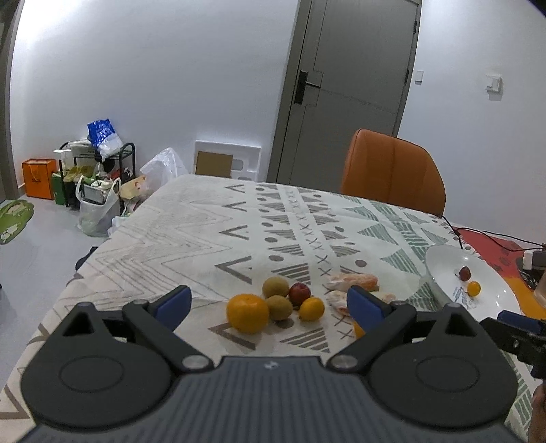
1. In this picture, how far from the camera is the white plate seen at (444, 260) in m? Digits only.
0.352
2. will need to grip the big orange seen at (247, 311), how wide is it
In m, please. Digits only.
0.038
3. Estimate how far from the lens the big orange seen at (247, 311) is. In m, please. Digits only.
0.209
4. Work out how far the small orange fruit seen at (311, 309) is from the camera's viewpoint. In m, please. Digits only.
0.239
